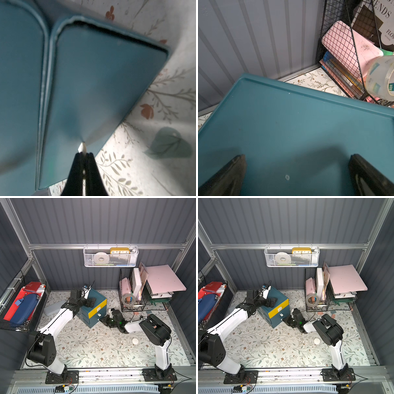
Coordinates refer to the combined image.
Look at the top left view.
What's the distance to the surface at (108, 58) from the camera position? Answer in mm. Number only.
49
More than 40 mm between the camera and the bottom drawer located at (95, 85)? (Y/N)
Y
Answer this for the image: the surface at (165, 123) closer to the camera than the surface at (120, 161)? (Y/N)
Y
